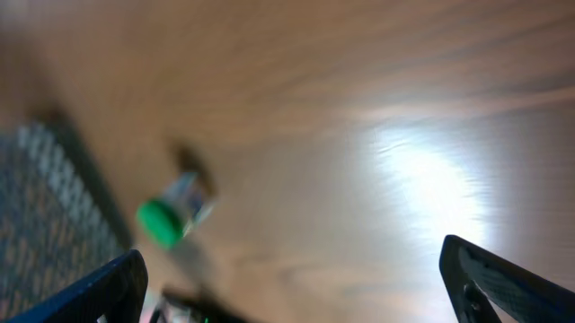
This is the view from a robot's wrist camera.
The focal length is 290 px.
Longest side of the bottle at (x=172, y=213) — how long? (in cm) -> 9.6
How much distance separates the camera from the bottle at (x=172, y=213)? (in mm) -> 365
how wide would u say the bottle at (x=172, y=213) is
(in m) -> 0.061
